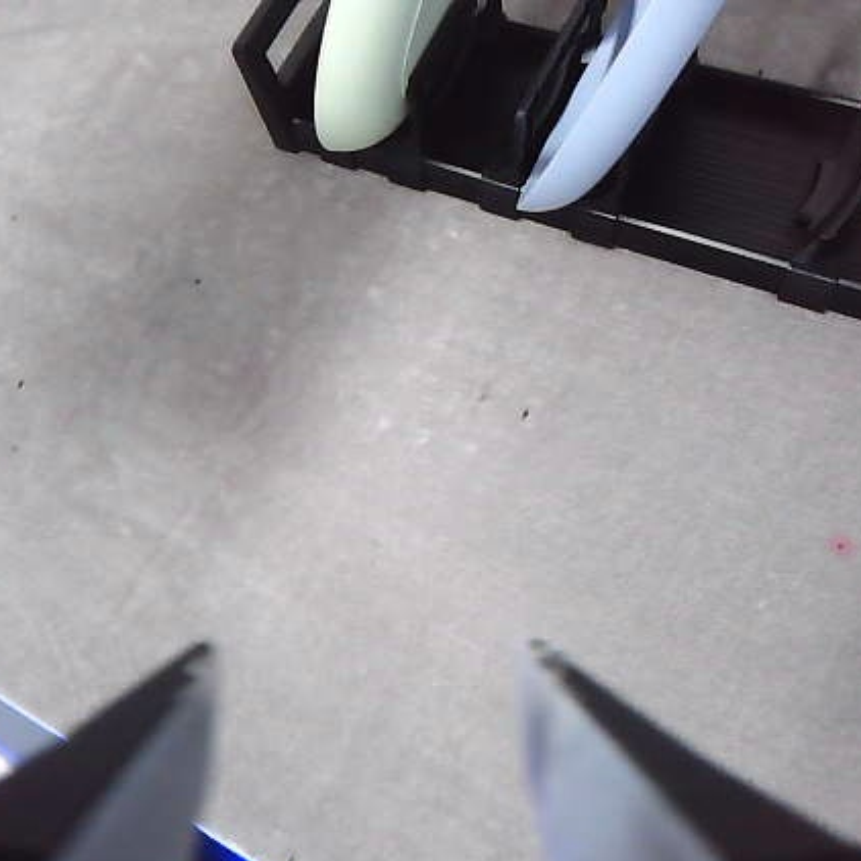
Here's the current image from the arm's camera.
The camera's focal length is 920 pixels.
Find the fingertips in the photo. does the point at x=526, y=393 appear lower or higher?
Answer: The point at x=526, y=393 is higher in the photo.
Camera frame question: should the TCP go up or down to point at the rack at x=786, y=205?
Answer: Move up in the image.
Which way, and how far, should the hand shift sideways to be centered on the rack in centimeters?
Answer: From here, 20.9 centimeters right.
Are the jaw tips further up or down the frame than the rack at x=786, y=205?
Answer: In the frame, the jaw tips appear further down.
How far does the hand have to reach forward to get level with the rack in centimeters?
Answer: I'd say 38.1 centimeters.
